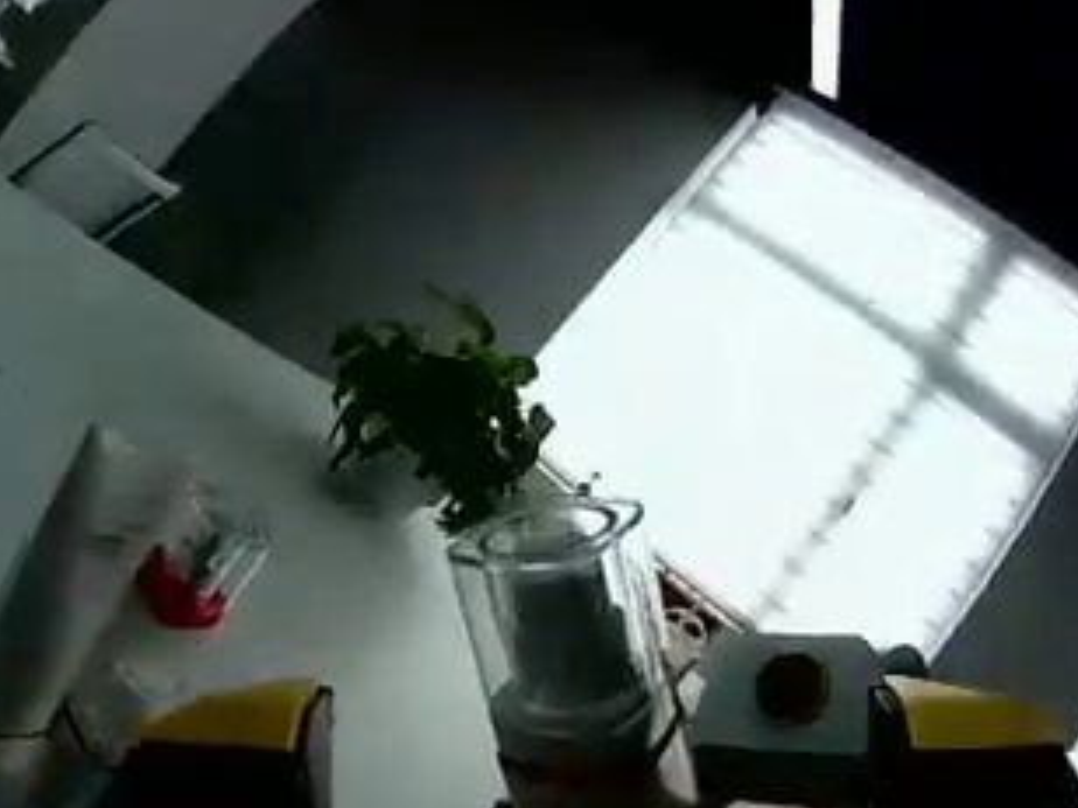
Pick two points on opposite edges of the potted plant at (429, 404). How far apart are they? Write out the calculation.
Physical span ≈ 34.5 cm
Endpoints: (338, 369), (540, 447)
Span in the image = sqrt((540 - 338)^2 + (447 - 369)^2) = 217 px
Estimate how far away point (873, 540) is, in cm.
235.7
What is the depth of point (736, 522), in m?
2.485
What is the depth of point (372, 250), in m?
2.996
